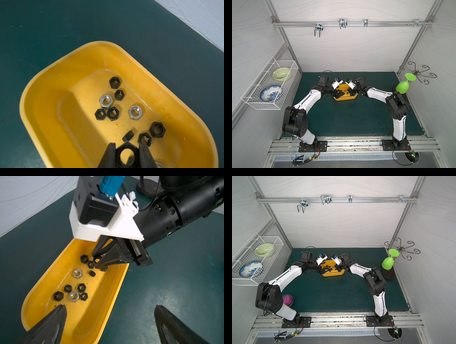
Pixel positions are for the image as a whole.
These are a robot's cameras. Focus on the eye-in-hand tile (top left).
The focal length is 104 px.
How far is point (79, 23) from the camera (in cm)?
31.0
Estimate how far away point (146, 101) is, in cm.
21.0
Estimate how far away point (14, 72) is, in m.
0.231
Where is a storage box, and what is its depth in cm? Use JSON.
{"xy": [45, 90], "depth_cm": 16.6}
